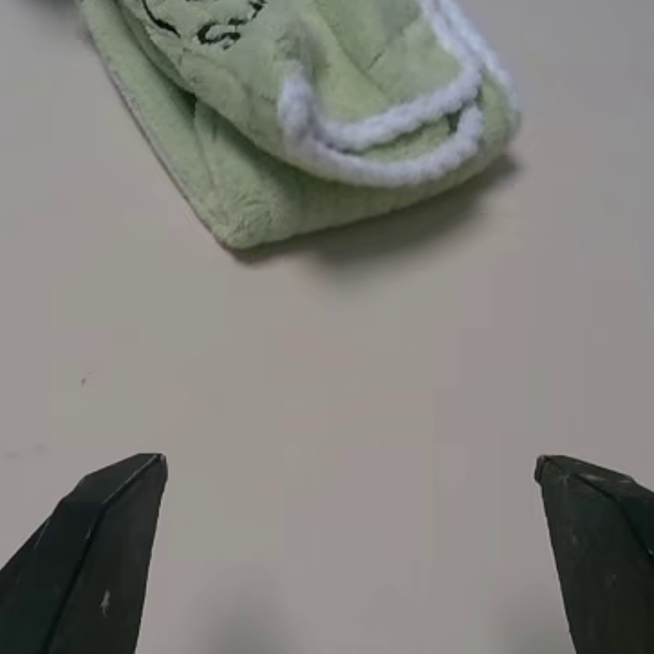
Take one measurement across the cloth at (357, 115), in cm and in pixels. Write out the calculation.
Actual size ≈ 13.2 cm
Edges: (136, 115), (517, 115)
Size in pixels = 517 - 136 = 381 px
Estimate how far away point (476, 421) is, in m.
0.211
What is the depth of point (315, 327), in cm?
21.9
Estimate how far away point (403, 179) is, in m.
0.221
